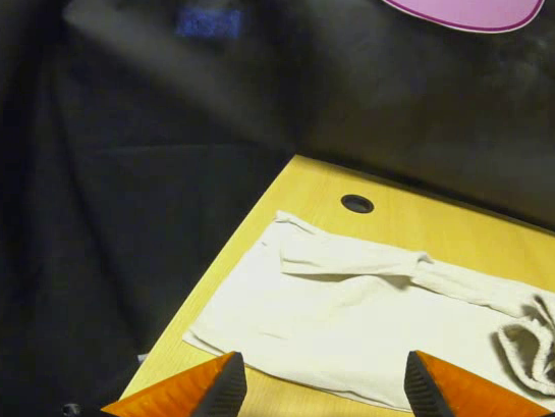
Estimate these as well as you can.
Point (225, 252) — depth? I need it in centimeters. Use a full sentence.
The z-distance from the camera to point (225, 252) is 37.5 cm.

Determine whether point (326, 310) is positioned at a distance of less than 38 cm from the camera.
yes

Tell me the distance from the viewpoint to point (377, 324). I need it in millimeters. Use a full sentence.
From the viewpoint of this photo, point (377, 324) is 283 mm away.

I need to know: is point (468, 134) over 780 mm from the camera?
no

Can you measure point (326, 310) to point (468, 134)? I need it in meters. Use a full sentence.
In the real scene, point (326, 310) and point (468, 134) are separated by 0.411 m, point to point.

